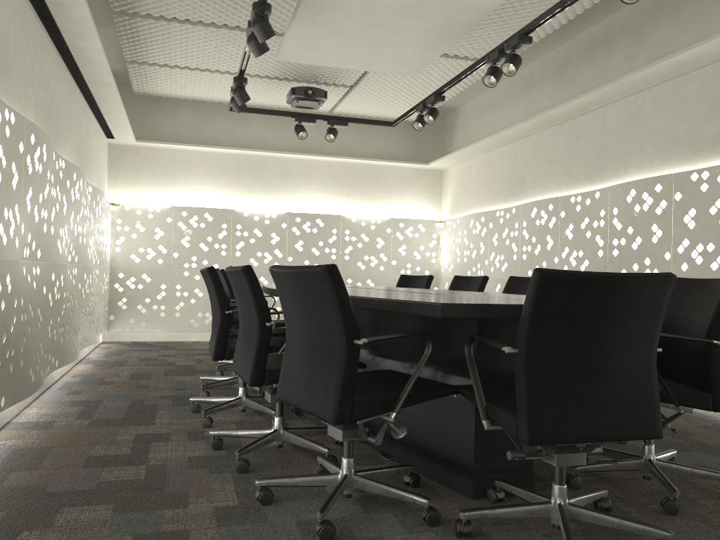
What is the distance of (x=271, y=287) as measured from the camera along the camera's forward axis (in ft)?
11.0

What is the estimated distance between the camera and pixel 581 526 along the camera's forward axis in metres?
1.84

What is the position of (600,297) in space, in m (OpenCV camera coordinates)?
(0.61, 0.07, 1.57)

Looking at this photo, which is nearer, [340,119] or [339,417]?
[339,417]

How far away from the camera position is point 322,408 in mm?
1784

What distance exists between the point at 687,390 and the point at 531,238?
3363mm

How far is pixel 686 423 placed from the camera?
3.26m

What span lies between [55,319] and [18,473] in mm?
1639

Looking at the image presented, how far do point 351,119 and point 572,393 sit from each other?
13.7 feet

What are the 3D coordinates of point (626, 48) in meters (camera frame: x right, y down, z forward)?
(1.86, -1.55, 4.36)

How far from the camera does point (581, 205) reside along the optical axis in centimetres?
471

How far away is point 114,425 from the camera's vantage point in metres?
2.92

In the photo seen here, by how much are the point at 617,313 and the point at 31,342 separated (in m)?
2.72

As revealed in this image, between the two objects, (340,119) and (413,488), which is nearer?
(413,488)

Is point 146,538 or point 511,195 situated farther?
point 511,195

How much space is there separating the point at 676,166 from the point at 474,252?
281cm

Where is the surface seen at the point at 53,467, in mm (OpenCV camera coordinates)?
(-1115, 718, 2270)

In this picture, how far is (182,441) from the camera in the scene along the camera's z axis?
105 inches

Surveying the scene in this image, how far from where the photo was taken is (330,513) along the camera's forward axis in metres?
1.89

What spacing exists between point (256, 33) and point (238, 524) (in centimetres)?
230

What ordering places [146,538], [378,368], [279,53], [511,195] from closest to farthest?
[146,538] → [378,368] → [279,53] → [511,195]

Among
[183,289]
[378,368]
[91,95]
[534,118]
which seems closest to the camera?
[378,368]

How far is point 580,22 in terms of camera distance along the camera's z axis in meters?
4.67
